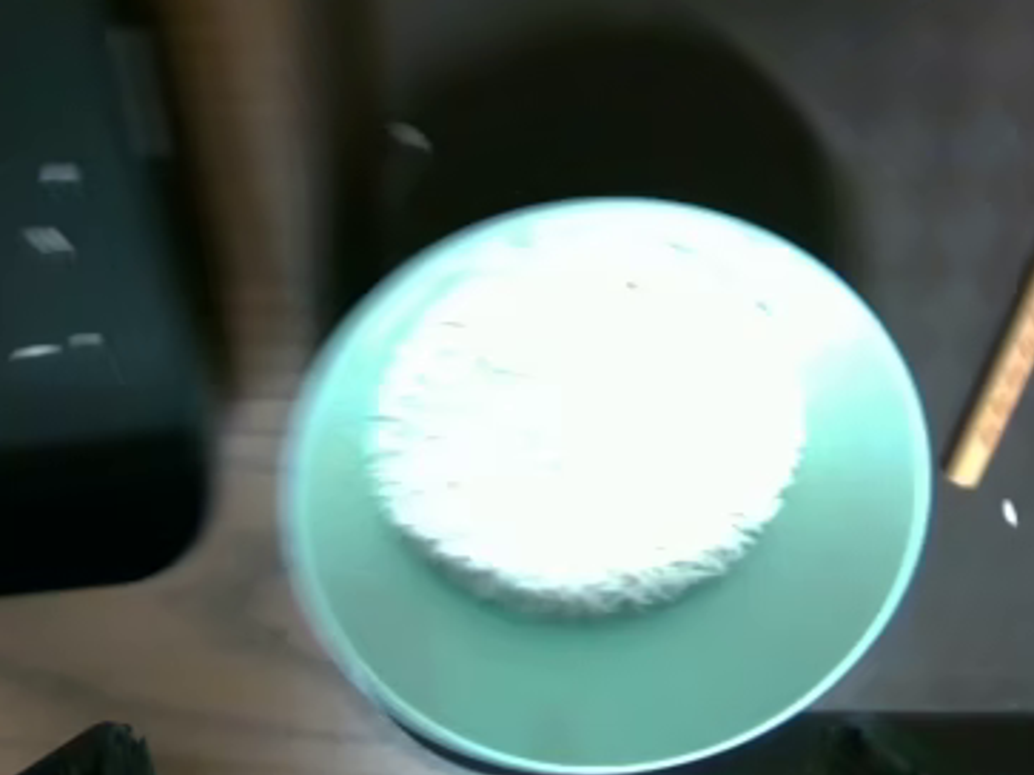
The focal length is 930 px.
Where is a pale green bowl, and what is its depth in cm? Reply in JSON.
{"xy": [613, 696], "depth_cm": 21.2}
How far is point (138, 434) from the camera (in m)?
0.215
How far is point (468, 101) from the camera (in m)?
0.187
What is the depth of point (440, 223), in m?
0.196
